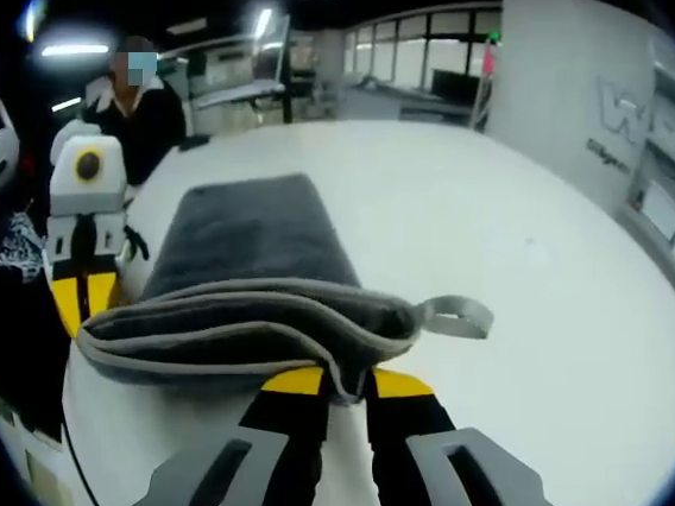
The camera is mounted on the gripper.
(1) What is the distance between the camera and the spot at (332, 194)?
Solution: 363 millimetres.
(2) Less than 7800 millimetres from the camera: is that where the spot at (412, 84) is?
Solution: Yes.
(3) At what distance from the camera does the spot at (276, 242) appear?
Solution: 241 millimetres.
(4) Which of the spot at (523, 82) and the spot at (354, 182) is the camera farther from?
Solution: The spot at (523, 82).
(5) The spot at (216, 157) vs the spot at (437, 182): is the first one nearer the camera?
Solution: No.
